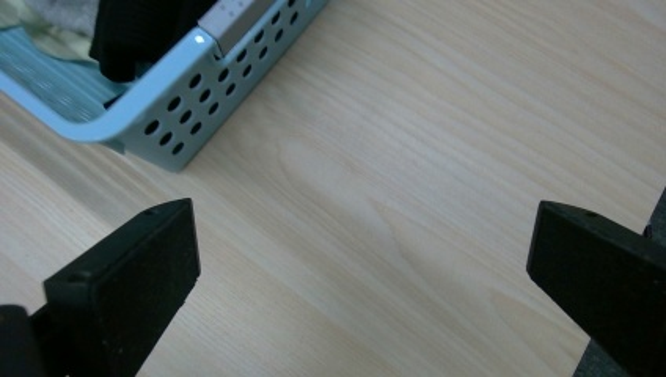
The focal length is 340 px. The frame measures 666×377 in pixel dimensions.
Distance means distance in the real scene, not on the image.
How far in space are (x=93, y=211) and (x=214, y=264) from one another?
80 mm

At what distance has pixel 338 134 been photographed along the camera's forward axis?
8.42 inches

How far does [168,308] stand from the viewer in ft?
0.244

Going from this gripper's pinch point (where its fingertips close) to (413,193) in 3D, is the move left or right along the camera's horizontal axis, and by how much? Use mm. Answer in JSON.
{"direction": "right", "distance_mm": 40}

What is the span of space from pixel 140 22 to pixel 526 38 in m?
0.239

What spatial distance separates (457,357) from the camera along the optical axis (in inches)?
7.32

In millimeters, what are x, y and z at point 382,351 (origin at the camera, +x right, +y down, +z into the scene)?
(27, 89, 186)

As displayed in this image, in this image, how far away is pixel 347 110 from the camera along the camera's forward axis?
0.714 feet

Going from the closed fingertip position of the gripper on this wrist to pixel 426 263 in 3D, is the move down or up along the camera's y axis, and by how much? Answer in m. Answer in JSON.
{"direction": "down", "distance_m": 0.037}

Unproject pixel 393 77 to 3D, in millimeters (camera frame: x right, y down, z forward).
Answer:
(40, -72, 224)

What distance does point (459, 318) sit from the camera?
7.50 inches

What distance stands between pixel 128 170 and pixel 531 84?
10.38 inches

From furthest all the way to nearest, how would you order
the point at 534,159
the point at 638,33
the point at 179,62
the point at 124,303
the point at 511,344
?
the point at 638,33 > the point at 534,159 > the point at 511,344 > the point at 179,62 > the point at 124,303

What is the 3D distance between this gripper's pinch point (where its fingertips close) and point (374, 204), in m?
0.094

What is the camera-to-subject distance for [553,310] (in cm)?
19.2

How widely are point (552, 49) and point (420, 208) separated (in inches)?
5.78

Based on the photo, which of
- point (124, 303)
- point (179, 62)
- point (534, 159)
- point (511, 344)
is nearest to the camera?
point (124, 303)

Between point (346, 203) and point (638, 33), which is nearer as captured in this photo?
point (346, 203)

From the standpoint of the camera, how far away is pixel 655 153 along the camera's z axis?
8.43 inches

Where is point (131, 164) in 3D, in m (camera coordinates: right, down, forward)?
(-0.123, -0.015, 0.208)

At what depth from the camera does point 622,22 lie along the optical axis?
236mm

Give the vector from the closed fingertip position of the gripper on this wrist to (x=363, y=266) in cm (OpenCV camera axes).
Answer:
(0.9, 3.8, 8.4)

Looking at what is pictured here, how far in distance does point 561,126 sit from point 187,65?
0.724 feet

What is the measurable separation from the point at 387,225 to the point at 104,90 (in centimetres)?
19.9

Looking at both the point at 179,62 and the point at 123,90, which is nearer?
the point at 179,62

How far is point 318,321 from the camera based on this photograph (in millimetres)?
190

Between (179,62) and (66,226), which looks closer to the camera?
(179,62)
